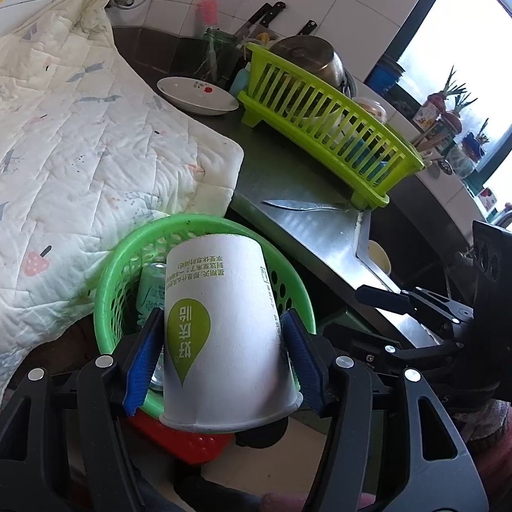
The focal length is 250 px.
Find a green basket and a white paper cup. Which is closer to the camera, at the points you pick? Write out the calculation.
Green basket: pixel (363, 151), depth ≈ 39.5 cm
White paper cup: pixel (227, 372), depth ≈ 8.1 cm
Depths: 8.1 < 39.5
Closer to the camera: white paper cup
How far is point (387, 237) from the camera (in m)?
0.698
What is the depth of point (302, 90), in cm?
38.1
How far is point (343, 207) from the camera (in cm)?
44.8
